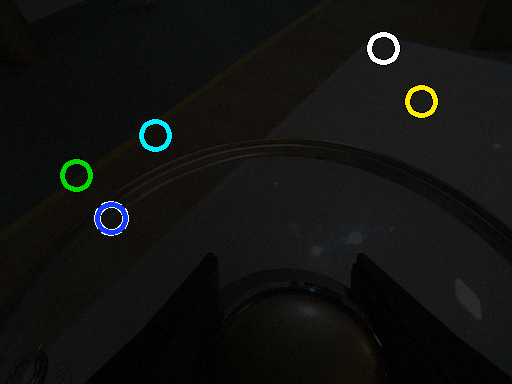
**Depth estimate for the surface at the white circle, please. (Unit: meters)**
Approx. 0.558 meters

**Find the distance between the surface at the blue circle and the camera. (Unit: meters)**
Approx. 0.159 meters

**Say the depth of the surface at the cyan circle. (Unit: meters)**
Approx. 1.721 meters

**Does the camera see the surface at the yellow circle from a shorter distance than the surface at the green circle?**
Yes

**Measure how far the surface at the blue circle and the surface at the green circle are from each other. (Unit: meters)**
Approx. 1.518 meters

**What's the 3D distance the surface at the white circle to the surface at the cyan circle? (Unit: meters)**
Approx. 1.393 meters

